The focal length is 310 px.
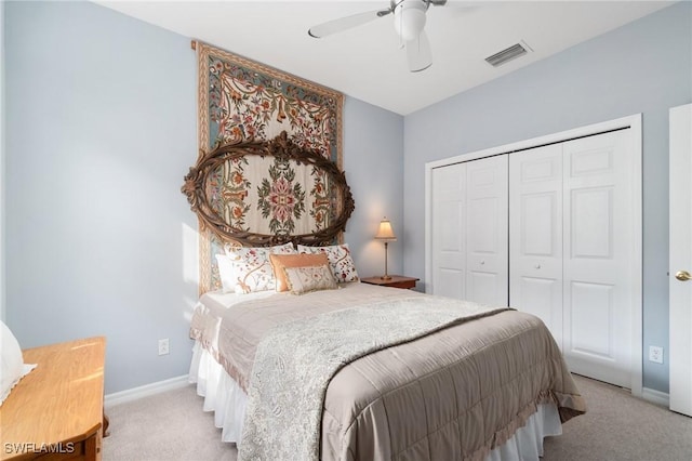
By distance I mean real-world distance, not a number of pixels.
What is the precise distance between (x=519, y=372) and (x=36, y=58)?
3307 mm

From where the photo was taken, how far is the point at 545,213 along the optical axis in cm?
282

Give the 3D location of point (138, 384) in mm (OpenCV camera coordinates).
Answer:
(-1503, 1119, 2240)

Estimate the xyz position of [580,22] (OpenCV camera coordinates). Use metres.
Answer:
(1.78, -1.58, 2.34)

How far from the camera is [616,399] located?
2209mm

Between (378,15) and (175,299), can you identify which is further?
(175,299)

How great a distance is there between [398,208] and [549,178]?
1723 millimetres

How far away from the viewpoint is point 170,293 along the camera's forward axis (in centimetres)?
238

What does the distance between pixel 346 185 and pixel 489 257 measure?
171cm

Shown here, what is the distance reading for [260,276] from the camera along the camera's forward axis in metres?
2.42

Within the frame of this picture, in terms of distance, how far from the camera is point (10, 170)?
6.07 feet

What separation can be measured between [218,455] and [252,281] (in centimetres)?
109

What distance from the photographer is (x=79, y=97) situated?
2059mm

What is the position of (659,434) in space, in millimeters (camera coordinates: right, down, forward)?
(1842, 1199, 1815)

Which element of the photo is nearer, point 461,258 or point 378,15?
point 378,15

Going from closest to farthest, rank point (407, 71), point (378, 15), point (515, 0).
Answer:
point (378, 15) → point (515, 0) → point (407, 71)

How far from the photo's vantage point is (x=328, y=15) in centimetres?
223

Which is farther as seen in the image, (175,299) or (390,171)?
(390,171)

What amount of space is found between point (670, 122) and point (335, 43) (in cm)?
248

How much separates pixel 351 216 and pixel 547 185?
1938 millimetres

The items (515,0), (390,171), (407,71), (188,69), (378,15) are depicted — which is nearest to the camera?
(378,15)

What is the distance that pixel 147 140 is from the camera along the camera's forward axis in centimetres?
230

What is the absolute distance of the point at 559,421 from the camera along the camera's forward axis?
1.69 m
